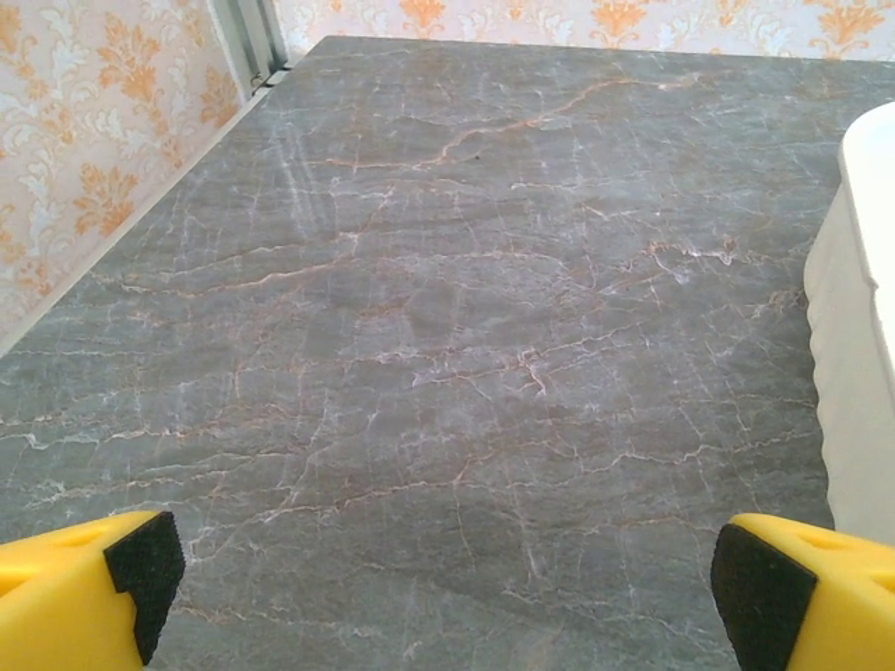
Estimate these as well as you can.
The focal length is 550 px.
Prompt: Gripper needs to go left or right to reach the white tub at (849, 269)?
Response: right

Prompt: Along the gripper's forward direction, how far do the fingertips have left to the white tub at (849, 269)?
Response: 93 millimeters

